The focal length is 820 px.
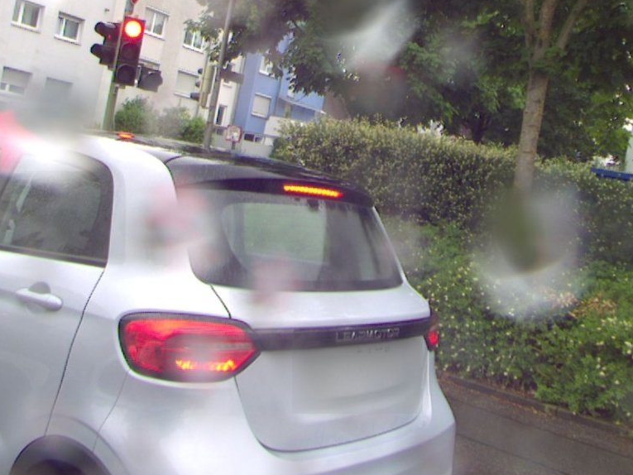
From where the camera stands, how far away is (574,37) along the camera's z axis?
8.12m

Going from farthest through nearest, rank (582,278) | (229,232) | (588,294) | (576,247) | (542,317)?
(576,247) > (582,278) > (588,294) > (542,317) > (229,232)

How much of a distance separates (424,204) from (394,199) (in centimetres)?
47

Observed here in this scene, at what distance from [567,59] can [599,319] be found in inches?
120

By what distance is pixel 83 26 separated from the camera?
42133 millimetres

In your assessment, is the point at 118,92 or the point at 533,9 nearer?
the point at 533,9

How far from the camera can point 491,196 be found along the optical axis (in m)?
9.07

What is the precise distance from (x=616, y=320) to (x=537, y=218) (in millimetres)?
2305

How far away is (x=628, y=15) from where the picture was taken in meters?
7.65

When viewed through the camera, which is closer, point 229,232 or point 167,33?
point 229,232

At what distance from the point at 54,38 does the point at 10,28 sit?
2641mm

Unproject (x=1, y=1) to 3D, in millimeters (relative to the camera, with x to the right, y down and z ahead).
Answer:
(-14933, -10752, 37608)

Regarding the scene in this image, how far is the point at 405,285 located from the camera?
3234 mm

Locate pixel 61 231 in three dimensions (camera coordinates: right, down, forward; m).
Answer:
(-0.97, -0.03, 3.10)

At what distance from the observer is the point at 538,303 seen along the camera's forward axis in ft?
21.8

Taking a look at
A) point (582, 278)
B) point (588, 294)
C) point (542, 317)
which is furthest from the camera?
point (582, 278)

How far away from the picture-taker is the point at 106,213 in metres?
2.57

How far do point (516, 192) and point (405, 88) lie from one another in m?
9.72

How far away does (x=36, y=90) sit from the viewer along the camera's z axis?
132ft

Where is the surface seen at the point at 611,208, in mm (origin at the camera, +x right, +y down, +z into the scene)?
(2947, -284, 8240)

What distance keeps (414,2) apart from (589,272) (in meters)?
3.21

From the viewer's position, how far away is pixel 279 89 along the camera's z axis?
5569cm

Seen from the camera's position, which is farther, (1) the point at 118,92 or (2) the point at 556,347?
(1) the point at 118,92
